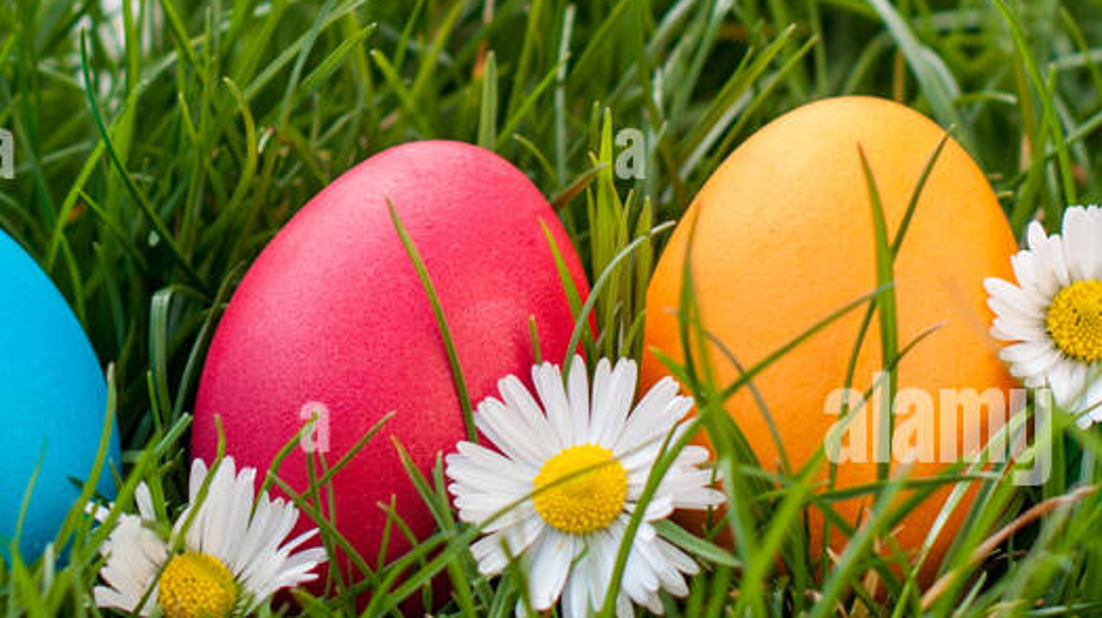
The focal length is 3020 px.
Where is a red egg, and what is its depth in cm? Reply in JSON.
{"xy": [381, 339], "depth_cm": 34.1}
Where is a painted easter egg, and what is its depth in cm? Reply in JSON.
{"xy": [829, 312], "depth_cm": 34.1}
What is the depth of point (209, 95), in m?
0.366
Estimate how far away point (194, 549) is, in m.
0.338
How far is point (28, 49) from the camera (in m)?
0.373
